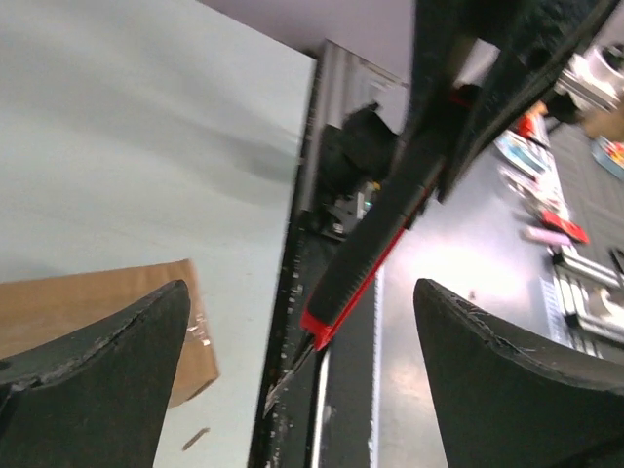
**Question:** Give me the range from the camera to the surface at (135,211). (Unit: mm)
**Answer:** 465mm.

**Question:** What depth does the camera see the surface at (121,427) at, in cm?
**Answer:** 9.2cm from the camera.

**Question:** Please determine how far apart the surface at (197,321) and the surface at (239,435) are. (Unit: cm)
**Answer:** The distance is about 16.4cm.

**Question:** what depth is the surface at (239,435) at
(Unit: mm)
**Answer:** I'd estimate 413mm.

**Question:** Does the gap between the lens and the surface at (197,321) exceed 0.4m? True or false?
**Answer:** false

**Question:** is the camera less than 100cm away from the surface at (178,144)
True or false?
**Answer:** true

